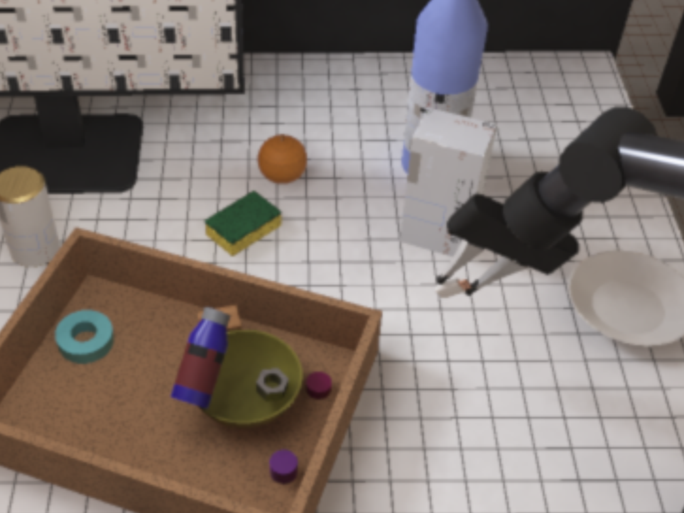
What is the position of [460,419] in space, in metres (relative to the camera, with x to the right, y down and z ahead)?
(0.135, 0.187, 1.131)

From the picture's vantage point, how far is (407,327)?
1222 millimetres

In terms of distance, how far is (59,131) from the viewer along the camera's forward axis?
1394 mm

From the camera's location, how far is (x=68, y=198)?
1356 millimetres

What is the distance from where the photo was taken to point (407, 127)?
137.2cm

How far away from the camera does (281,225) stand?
52.64 inches

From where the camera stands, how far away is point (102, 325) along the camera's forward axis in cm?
117.4

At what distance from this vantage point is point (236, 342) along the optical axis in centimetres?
114.8

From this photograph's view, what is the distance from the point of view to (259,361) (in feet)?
3.785

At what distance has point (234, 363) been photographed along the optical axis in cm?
115.3
